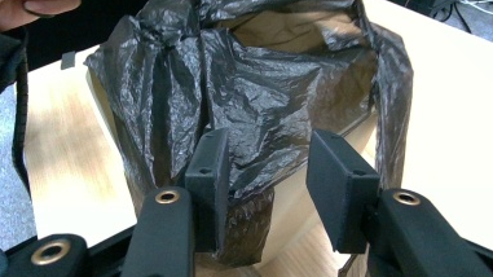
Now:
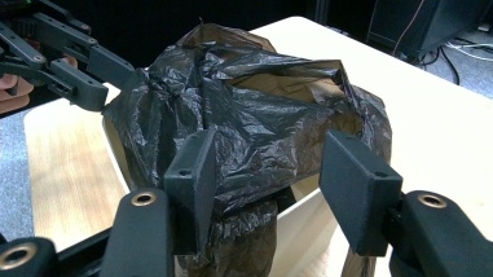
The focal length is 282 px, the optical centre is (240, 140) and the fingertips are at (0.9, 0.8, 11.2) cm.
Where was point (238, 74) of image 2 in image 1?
[241, 12]
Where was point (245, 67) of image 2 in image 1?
[248, 4]
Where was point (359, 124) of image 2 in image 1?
[376, 68]
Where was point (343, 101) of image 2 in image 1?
[358, 41]
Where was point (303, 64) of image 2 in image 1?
out of view
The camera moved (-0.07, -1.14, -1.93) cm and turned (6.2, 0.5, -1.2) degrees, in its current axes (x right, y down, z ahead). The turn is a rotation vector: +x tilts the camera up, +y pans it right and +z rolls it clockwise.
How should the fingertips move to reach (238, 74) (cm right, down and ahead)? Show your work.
Match in image 1: (241, 12)
Lens distortion: small
Corrected for the turn = (241, 12) rotated by (-6.2, -0.5, 1.2) degrees = (241, 47)
Shift in y = 47 - 74 = -27 px
Pixels from centre = 47 - 140 = -93 px
Depth = (focal length * move down - pixels from centre * move ahead) / shift = (282 * (-1.14) - (-93) * (-1.93)) / (-27) = (-321.48 - 179.49) / (-27) = -500.97 / (-27) = 18.6 cm
Right of the camera = (x - centre x) * depth / focal length = (238 - 240) * 18.6 / 282 = -0.1 cm
Down from the camera = (y - centre y) * depth / focal length = (74 - 140) * 18.6 / 282 = -4.4 cm
From the fingertips = (right, down, depth) - fingertips = (-0.1, -4.4, 18.6) - (0.9, 0.8, 11.2) = (-1.0, -5.2, 7.4) cm
Is that point where the fingertips would close? no
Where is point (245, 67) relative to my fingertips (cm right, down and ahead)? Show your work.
Match in image 1: (248, 4)
Lens distortion: small
Corrected for the turn = (248, 4) rotated by (-6.2, -0.5, 1.2) degrees = (248, 40)
Shift in y = 40 - 67 = -27 px
Pixels from centre = 40 - 140 = -100 px
Depth = (focal length * move down - pixels from centre * move ahead) / shift = (282 * (-1.14) - (-100) * (-1.93)) / (-27) = (-321.48 - 193) / (-27) = -514.48 / (-27) = 19.1 cm
Right of the camera = (x - centre x) * depth / focal length = (245 - 240) * 19.1 / 282 = 0.3 cm
Down from the camera = (y - centre y) * depth / focal length = (67 - 140) * 19.1 / 282 = -4.9 cm
From the fingertips = (right, down, depth) - fingertips = (0.3, -4.9, 19.1) - (0.9, 0.8, 11.2) = (-0.6, -5.7, 7.9) cm
Is that point where the fingertips would close? no
